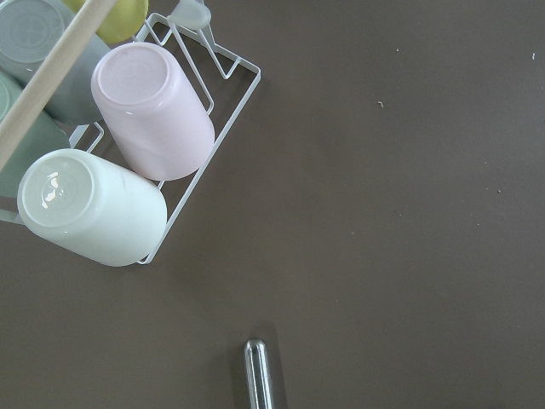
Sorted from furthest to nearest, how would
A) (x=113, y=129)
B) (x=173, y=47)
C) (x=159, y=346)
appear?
(x=173, y=47) → (x=159, y=346) → (x=113, y=129)

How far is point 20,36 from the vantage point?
248 mm

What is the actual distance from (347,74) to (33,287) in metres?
0.381

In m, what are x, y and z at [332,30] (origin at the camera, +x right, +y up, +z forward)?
(0.064, 0.189, 0.424)

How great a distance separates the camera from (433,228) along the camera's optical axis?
39.5 centimetres

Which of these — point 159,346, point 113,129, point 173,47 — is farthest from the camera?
point 173,47

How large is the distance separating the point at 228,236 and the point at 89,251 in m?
0.152

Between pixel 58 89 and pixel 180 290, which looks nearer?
pixel 58 89

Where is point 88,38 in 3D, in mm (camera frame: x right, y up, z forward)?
(-115, 106, 248)

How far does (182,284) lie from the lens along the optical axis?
38.5 cm

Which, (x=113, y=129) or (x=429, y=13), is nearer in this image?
(x=113, y=129)

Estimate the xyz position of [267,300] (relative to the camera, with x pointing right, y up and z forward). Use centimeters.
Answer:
(-0.5, -9.1, 38.4)

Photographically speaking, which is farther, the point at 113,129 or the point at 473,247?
the point at 473,247

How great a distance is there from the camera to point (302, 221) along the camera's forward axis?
1.296ft

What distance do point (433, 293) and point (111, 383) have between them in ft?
1.044

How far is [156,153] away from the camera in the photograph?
0.276 meters

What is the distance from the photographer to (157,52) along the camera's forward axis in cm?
24.9

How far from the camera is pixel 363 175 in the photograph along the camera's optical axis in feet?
1.319

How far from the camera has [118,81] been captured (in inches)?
9.58

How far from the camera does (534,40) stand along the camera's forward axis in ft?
1.396

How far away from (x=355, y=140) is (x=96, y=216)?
0.267 meters

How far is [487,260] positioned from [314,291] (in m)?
0.174

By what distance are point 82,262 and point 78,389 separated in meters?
0.119
